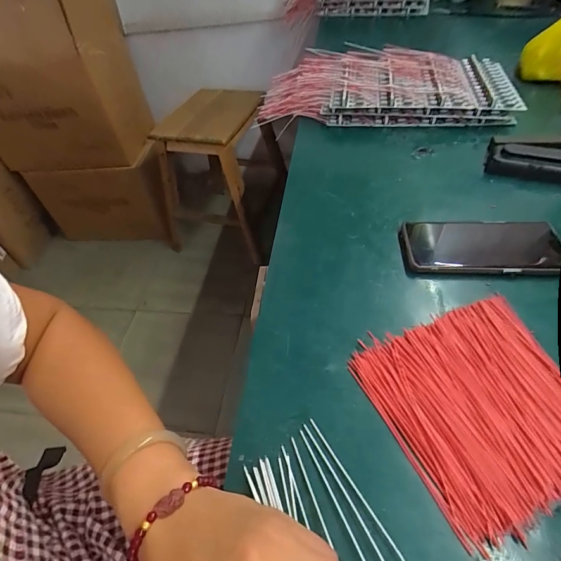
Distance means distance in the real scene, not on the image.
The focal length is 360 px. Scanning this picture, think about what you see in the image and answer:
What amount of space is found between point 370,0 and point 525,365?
3.145 ft

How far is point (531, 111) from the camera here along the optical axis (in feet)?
1.89

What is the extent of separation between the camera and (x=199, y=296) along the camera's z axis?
1291mm

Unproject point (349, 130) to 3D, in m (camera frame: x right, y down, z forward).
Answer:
(0.116, -0.252, 0.599)

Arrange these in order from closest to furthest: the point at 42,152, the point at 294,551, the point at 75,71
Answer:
the point at 294,551
the point at 75,71
the point at 42,152

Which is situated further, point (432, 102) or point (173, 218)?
point (173, 218)

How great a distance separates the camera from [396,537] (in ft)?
0.77

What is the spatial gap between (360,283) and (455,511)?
20.6 cm

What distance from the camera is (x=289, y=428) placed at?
281 millimetres

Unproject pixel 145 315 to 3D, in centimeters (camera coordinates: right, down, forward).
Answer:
(-48.0, 12.3, 127.5)

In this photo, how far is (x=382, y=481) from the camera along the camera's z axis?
0.26 meters

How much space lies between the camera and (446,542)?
232mm

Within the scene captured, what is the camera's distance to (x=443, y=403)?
0.912 ft

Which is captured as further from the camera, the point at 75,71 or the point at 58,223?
the point at 58,223

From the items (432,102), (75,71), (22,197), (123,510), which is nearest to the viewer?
(123,510)

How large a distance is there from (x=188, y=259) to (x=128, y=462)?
119.4 centimetres

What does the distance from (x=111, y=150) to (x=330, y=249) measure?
1.10m

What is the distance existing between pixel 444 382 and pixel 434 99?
17.99 inches

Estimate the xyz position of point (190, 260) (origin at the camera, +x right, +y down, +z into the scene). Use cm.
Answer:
(-34.9, -7.7, 138.2)

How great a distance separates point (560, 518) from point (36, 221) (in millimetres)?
1725

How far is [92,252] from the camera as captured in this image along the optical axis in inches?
58.94

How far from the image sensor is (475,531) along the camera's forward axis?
0.763ft

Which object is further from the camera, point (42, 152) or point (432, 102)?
point (42, 152)
